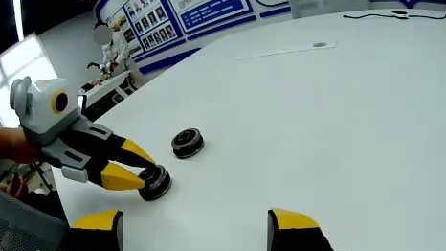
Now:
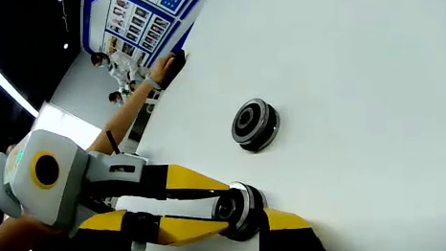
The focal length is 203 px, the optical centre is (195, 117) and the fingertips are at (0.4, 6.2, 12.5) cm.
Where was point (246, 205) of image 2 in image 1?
[159, 178]
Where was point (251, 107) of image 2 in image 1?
[190, 132]
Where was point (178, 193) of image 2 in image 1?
[126, 155]
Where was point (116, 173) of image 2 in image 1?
[92, 131]
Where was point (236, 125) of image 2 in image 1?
[177, 137]
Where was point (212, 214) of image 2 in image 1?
[139, 174]
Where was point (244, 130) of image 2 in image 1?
[179, 142]
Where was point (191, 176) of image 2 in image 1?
[137, 148]
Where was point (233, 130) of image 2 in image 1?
[173, 139]
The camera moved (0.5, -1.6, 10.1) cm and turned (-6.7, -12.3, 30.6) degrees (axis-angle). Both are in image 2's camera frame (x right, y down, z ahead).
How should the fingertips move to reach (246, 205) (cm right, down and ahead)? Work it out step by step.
Same point in image 1: (159, 178)
Lens distortion: noticeable, but triangulation still works here
Corrected for the turn = (159, 178) rotated by (6.7, 12.3, -30.6) degrees = (230, 152)
Disparity in y = 152 − 205 = -53 px
Pixels from centre = 152 − 117 = 35 px
Depth = (focal length × move down − pixels from centre × move ahead) ÷ disparity = (203 × (-1.6) − 35 × 10.1) ÷ (-53) = (-324.8 − 353.5) ÷ (-53) = -678.3 ÷ (-53) = 12.8 cm
Right of the camera ≈ 3.5 cm
Down from the camera ≈ 6.1 cm
From the fingertips = (right, down, depth) − fingertips = (3.5, 6.1, 12.8) − (0.4, 6.2, 12.5) = (3.1, -0.1, 0.3) cm
Between the fingers? maybe
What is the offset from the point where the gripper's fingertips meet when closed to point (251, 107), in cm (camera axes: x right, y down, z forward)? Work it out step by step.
Same point in image 1: (190, 132)
Lens distortion: small
Corrected for the turn = (190, 132) rotated by (6.7, 12.3, -30.6) degrees = (234, 98)
Disparity in x = 234 − 251 = -17 px
Pixels from centre = 234 − 195 = 39 px
Depth = (focal length × move right − pixels from centre × move ahead) ÷ disparity = (203 × 0.5 − 39 × 10.1) ÷ (-17) = (101.5 − 393.9) ÷ (-17) = -292.4 ÷ (-17) = 17.2 cm
Right of the camera ≈ 4.9 cm
Down from the camera ≈ -0.8 cm
From the fingertips = (right, down, depth) − fingertips = (4.9, -0.8, 17.2) − (0.4, 6.2, 12.5) = (4.5, -7.0, 4.7) cm
Between the fingers? no
